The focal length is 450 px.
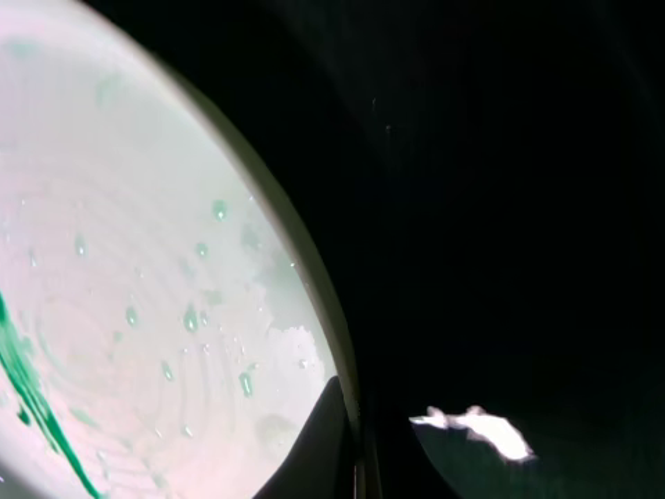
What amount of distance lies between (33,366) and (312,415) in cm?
12.4

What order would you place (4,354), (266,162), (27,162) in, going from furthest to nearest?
1. (4,354)
2. (27,162)
3. (266,162)

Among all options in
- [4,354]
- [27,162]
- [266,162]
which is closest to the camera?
[266,162]

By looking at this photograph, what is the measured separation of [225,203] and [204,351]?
0.042 meters

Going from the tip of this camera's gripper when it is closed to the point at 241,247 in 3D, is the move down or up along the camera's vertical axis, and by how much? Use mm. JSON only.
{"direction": "up", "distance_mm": 35}

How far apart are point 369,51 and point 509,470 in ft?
0.308

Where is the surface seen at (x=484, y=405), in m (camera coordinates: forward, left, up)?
(0.097, -0.033, -0.034)

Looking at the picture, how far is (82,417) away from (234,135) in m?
0.115

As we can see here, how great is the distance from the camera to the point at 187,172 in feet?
0.347

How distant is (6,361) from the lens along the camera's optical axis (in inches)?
6.26

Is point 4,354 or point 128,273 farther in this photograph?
point 4,354

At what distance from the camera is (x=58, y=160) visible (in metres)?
0.120

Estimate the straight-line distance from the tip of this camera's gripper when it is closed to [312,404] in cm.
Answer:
1.8

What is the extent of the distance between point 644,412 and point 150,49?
0.127m

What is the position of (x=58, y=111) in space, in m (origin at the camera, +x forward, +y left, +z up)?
(0.115, 0.069, 0.035)

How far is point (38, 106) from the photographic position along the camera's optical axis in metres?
0.117

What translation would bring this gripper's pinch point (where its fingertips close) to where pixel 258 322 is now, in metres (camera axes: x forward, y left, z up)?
(0.016, 0.022, 0.017)

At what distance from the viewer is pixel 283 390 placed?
0.113 m

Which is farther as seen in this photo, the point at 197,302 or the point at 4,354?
the point at 4,354

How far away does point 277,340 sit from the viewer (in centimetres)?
11.0

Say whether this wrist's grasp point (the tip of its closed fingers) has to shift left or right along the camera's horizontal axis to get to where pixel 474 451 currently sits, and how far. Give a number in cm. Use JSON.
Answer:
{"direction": "right", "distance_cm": 2.9}

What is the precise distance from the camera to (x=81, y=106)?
4.41 inches

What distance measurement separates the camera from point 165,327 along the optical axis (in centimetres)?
12.3

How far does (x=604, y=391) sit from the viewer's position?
0.279 ft

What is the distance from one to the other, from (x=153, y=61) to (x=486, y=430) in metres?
0.111

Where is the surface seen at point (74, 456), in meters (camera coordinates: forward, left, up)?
(0.162, 0.092, -0.074)
